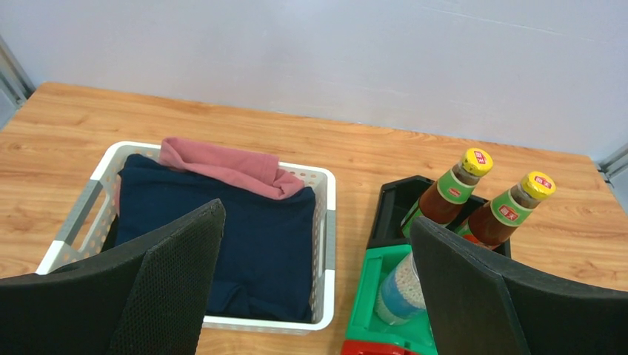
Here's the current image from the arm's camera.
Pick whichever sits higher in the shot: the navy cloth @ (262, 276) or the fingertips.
the fingertips
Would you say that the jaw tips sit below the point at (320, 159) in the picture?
yep
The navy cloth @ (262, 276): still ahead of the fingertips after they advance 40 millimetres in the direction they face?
yep
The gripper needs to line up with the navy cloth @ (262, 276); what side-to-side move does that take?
left 68 millimetres
